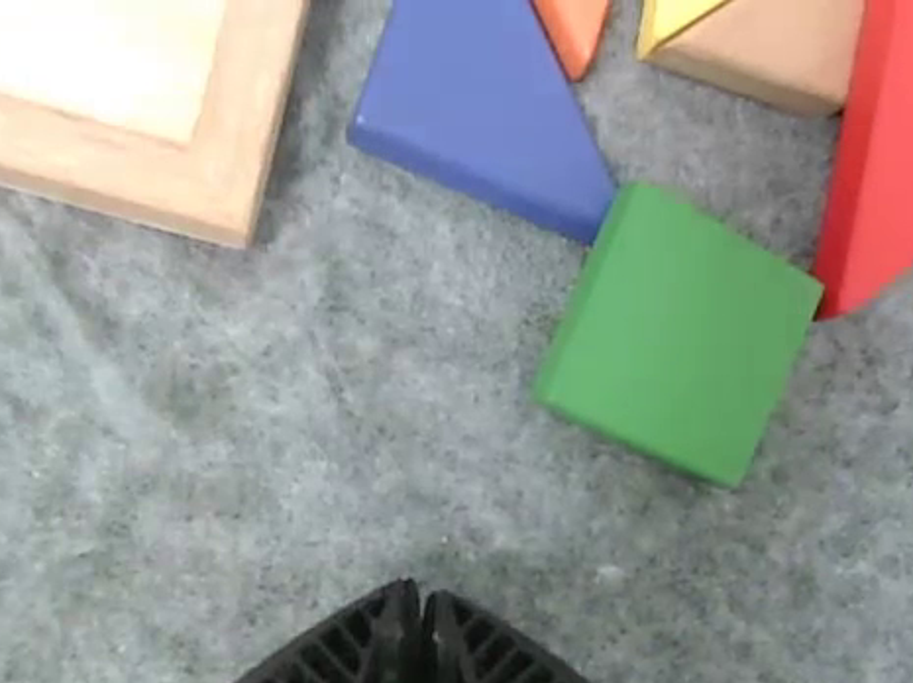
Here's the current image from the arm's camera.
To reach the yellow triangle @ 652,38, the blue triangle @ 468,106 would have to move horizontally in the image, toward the right.
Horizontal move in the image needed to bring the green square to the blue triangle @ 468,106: left.
